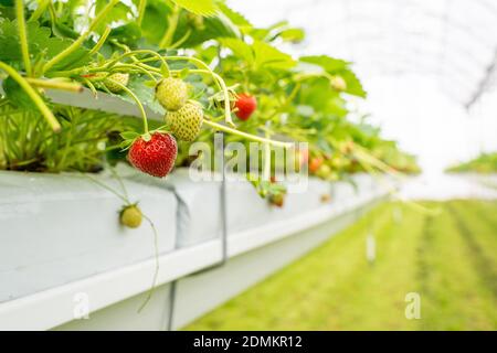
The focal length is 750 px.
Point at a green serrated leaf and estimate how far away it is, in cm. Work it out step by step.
Pixel: (271, 56)
Opposite edges: (252, 47), (294, 65)
Span in the image = √((294 - 252)² + (65 - 47)²) = 46 px
Physical span ≈ 4.7 cm
Distance from the camera = focal length · physical span / span in the image = 750 · 4.7 / 46 = 76.6 cm
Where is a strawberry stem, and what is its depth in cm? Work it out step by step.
Pixel: (246, 135)
Opposite edges: (203, 122), (289, 147)
Span in the image = √((289 - 203)² + (147 - 122)²) = 90 px
Physical span ≈ 6.5 cm
Distance from the camera = focal length · physical span / span in the image = 750 · 6.5 / 90 = 54.2 cm
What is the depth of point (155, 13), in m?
0.801
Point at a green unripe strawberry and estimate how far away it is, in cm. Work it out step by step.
Pixel: (186, 121)
Opposite edges: (175, 135), (199, 105)
Span in the image = √((199 - 175)² + (135 - 105)²) = 38 px
Physical span ≈ 2.6 cm
Distance from the camera = focal length · physical span / span in the image = 750 · 2.6 / 38 = 51.3 cm
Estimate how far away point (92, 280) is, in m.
0.694
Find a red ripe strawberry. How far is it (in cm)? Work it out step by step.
Pixel: (154, 154)
Opposite edges: (128, 159), (177, 150)
Span in the image = √((177 - 128)² + (159 - 150)²) = 50 px
Physical span ≈ 3.6 cm
Distance from the camera = focal length · physical span / span in the image = 750 · 3.6 / 50 = 54.0 cm
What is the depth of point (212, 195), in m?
0.962
